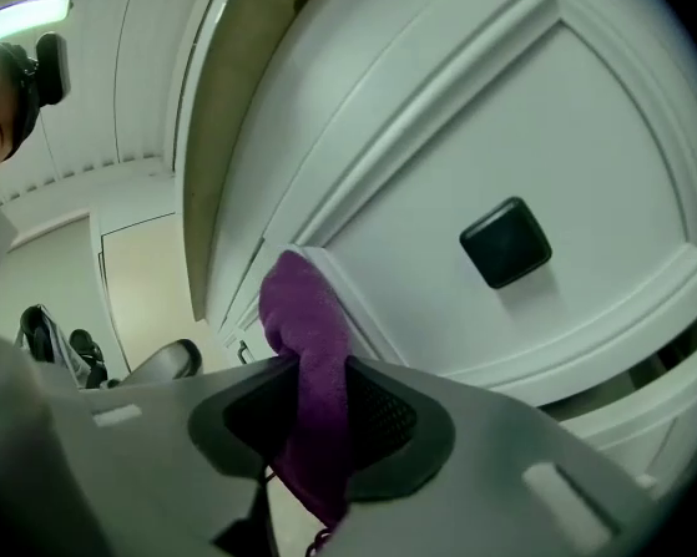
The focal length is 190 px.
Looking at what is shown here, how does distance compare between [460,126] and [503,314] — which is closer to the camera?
[460,126]

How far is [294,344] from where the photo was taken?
104 mm

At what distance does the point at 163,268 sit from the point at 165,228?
1.263ft

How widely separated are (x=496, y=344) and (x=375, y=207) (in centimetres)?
10.7

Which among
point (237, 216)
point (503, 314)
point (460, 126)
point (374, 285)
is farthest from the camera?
point (237, 216)

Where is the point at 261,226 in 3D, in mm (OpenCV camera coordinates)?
(-84, -50, 165)

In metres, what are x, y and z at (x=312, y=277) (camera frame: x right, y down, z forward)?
(-0.025, -0.001, 0.127)

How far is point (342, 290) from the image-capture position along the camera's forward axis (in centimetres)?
13.1

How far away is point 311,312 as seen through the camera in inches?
4.46

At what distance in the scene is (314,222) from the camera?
0.122 m

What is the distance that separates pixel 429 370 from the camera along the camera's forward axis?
0.420 ft

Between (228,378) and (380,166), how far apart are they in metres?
0.123

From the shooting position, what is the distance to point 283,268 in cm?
12.9

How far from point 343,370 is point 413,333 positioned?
53 mm

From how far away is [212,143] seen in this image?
4.96 inches

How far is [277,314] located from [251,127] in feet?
0.536

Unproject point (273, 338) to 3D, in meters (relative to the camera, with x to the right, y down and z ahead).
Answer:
(-0.047, 0.039, 0.112)

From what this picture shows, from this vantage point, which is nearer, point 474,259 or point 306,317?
point 474,259

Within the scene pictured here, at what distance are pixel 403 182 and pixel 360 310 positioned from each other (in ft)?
0.283

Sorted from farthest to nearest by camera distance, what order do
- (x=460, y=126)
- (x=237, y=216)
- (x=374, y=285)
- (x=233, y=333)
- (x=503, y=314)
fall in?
(x=233, y=333)
(x=237, y=216)
(x=374, y=285)
(x=503, y=314)
(x=460, y=126)

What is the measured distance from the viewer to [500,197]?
2.75 inches

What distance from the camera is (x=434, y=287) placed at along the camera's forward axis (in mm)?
104
